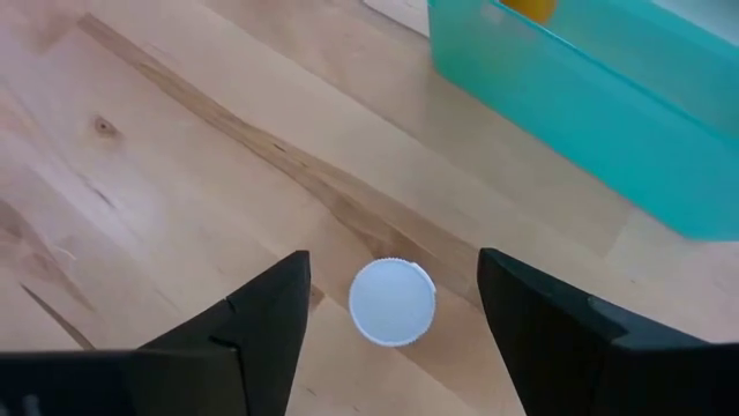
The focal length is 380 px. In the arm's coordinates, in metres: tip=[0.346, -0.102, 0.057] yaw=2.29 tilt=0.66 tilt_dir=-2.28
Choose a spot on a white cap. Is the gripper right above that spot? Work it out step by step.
White cap: pixel (394, 290)
Spot straight below the gripper: (403, 270)
Error right in the image ~ -0.003 m
Error up in the image ~ -0.007 m
Image right, in the arm's axes = (cos(yaw), sin(yaw)) = (cos(2.29), sin(2.29)) = (-0.659, 0.752)
Image up, in the arm's axes = (-sin(yaw), cos(yaw)) = (-0.752, -0.659)
Move = error right * image right + error up * image up = -0.003 * (-0.659, 0.752) + (-0.007) * (-0.752, -0.659) = (0.007, 0.002) m
New position = tip + move = (0.346, -0.102) + (0.007, 0.002) = (0.353, -0.100) m
Distance to move = sqrt(0.007**2 + 0.002**2) = 0.007 m
Lined up (within 0.02 m)? 0.007 < 0.02, so yes
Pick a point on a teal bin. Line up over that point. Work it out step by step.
Teal bin: pixel (614, 81)
Spot straight below the gripper: (403, 270)
Error right in the image ~ 0.071 m
Error up in the image ~ 0.061 m
Image right, in the arm's axes = (cos(yaw), sin(yaw)) = (cos(2.29), sin(2.29)) = (-0.659, 0.752)
Image up, in the arm's axes = (-sin(yaw), cos(yaw)) = (-0.752, -0.659)
Move = error right * image right + error up * image up = 0.071 * (-0.659, 0.752) + 0.061 * (-0.752, -0.659) = (-0.093, 0.013) m
New position = tip + move = (0.346, -0.102) + (-0.093, 0.013) = (0.253, -0.089) m
Distance to move = sqrt((-0.093)**2 + 0.013**2) = 0.094 m
Lined up already (within 0.02 m)? 0.094 >= 0.02, so no
